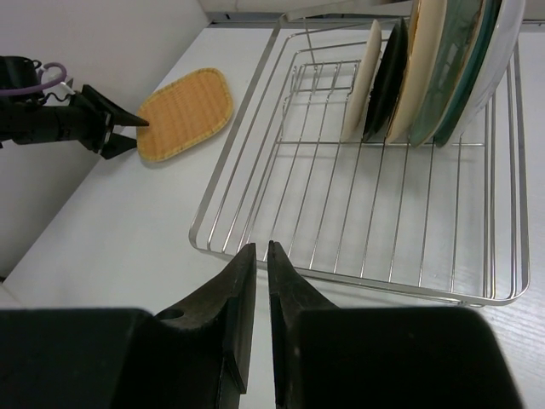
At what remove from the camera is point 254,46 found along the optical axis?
2.287ft

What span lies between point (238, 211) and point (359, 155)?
190 millimetres

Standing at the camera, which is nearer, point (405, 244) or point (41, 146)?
point (405, 244)

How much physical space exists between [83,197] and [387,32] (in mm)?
636

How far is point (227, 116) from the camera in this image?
1.918 feet

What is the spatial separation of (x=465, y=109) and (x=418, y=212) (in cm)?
14.2

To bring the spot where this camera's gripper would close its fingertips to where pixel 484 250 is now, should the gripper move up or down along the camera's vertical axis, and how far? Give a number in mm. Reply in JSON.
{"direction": "down", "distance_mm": 27}

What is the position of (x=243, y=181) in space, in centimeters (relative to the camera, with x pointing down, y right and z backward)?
(-4.0, -4.7, -52.2)

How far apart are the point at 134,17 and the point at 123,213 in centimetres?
42.4

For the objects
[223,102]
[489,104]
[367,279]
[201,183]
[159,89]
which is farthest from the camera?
[159,89]

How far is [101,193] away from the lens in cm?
62.5

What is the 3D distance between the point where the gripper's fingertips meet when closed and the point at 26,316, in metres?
0.117

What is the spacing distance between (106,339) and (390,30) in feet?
2.217

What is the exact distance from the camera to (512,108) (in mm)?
425

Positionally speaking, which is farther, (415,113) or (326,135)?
(326,135)

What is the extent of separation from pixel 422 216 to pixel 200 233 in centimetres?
30.4

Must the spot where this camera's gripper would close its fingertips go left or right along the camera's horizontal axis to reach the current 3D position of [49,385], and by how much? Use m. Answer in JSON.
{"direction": "left", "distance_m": 0.016}

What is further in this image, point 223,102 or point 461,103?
point 223,102

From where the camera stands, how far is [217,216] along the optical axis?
0.497 m

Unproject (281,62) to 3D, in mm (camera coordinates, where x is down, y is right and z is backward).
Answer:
(-275, 14, -641)

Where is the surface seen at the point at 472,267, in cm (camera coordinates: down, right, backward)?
(6.3, 20.9, -35.2)

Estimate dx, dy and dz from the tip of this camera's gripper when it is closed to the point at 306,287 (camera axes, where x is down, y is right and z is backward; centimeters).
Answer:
(0.4, 1.4, 5.4)

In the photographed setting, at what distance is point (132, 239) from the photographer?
54.0cm

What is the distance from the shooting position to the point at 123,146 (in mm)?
624

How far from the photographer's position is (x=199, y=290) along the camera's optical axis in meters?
0.095

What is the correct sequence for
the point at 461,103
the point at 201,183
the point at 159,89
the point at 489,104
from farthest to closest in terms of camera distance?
the point at 159,89, the point at 201,183, the point at 489,104, the point at 461,103

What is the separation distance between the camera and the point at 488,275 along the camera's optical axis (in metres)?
0.344
